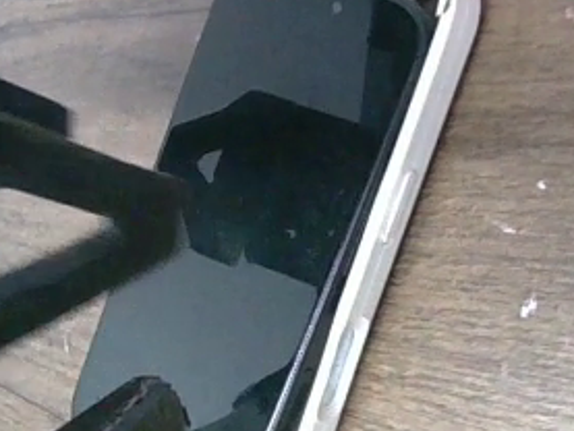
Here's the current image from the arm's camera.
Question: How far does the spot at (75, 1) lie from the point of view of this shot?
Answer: About 0.311 m from the camera.

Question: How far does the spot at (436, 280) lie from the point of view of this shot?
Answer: About 0.185 m from the camera.

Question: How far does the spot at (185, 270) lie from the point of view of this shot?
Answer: About 0.219 m from the camera.

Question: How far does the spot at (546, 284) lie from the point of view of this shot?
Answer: About 0.164 m from the camera.

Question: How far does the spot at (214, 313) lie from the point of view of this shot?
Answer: About 0.210 m from the camera.

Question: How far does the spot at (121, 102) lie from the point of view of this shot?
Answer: About 0.284 m from the camera.

